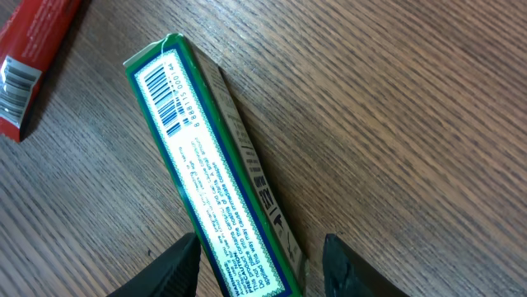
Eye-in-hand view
tool tip to the red stick packet @ x=37, y=25, in tool frame

In the tool frame, the red stick packet @ x=37, y=25 is offset from the fingertips by 4.4 in left, 2.8 in up and 2.8 in forward.

What's the distance from the claw tips to the green packet @ x=257, y=258?

The distance from the fingertips to the green packet @ x=257, y=258 is 0.5 in.

